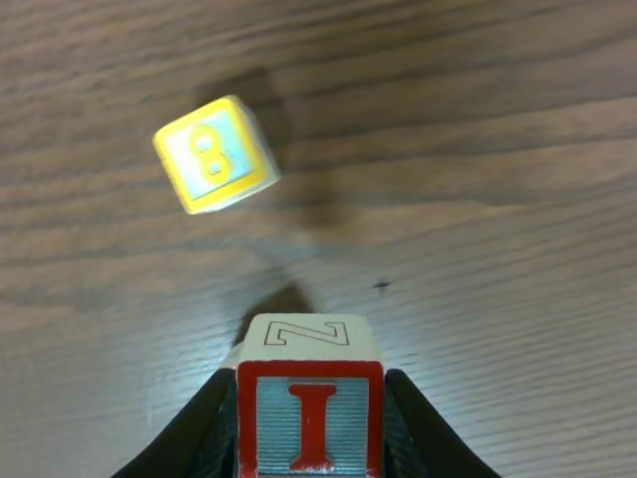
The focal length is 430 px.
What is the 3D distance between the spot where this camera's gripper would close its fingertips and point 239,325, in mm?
87

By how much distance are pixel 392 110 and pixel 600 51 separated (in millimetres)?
79

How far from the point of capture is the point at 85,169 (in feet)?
0.566

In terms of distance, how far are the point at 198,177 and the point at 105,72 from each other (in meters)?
0.070

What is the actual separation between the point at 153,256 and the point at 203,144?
2.40 inches

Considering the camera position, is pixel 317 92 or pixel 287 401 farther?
pixel 317 92

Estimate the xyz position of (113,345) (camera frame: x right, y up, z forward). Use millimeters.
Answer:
(-87, -45, 180)

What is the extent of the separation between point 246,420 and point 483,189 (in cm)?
12.8

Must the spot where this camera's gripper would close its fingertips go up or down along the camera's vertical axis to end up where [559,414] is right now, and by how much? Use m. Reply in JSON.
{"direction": "down", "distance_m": 0.038}

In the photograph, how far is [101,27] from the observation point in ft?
0.546

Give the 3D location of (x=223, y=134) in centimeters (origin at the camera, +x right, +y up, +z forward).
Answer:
(-3.1, 3.4, 13.8)

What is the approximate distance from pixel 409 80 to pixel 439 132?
2.3 centimetres

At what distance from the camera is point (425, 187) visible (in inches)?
6.65

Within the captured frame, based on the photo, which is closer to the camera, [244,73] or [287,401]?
[287,401]

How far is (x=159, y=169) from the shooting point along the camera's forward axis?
171mm

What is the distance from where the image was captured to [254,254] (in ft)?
0.570

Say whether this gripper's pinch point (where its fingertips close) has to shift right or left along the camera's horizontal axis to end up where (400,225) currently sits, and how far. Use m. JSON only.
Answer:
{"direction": "right", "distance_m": 0.036}

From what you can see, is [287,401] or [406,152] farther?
[406,152]

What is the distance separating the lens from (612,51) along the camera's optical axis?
161mm

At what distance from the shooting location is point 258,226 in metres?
0.173

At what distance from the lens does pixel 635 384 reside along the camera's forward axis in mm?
174

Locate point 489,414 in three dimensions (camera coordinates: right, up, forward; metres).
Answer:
(0.070, -0.072, 0.178)

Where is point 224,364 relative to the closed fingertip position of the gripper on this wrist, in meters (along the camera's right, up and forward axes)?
(-0.034, -0.017, 0.079)

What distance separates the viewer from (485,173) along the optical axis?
0.550 ft

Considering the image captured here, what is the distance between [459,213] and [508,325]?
50mm
